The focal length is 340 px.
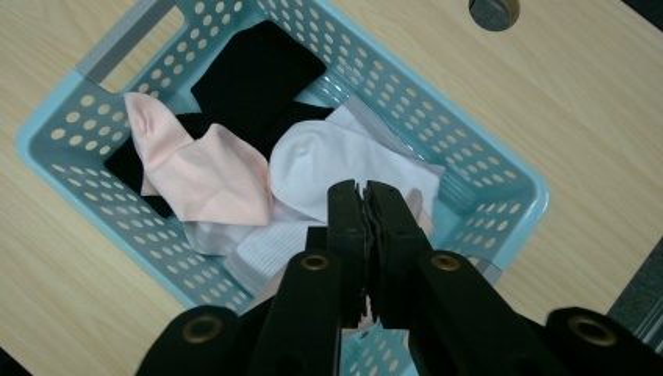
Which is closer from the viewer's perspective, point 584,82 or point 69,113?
point 69,113

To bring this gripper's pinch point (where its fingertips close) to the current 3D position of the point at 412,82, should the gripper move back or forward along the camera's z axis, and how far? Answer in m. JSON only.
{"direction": "forward", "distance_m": 0.115}

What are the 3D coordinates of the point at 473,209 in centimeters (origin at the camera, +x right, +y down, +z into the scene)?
(12.2, 1.8, 29.1)

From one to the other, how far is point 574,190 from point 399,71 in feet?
0.68

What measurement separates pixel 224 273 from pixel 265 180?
0.08m

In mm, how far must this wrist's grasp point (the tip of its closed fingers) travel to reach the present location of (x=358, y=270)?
35

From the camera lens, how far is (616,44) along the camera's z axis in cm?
32.0

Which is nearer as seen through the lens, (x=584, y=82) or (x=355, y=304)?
(x=355, y=304)

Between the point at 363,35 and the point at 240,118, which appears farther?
the point at 240,118

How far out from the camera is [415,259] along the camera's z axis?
0.245ft

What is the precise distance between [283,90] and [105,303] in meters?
0.24

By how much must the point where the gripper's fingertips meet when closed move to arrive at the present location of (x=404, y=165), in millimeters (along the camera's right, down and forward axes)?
(53, -25, 173)

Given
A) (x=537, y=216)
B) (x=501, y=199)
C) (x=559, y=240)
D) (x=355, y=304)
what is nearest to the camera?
(x=355, y=304)

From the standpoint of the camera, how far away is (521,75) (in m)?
0.31

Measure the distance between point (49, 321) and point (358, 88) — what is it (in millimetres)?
329

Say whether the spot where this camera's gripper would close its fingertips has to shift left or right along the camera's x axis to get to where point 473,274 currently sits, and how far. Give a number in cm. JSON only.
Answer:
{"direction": "right", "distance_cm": 1.9}

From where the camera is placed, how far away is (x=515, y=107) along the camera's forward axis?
31.2cm

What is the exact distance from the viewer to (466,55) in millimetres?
315

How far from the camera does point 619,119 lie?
0.31 meters

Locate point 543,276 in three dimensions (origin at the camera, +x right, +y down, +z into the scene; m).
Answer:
(0.188, 0.079, 0.299)

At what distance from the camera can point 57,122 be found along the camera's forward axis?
0.23 m

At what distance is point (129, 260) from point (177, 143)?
113 mm

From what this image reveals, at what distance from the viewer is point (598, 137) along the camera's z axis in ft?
1.02

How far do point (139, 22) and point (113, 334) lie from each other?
0.25 metres

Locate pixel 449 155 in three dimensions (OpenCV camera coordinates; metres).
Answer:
(0.097, -0.026, 0.277)

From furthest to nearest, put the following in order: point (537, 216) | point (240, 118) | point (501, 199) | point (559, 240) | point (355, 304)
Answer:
point (559, 240)
point (240, 118)
point (501, 199)
point (537, 216)
point (355, 304)

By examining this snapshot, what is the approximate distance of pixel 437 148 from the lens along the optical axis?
11.00 inches
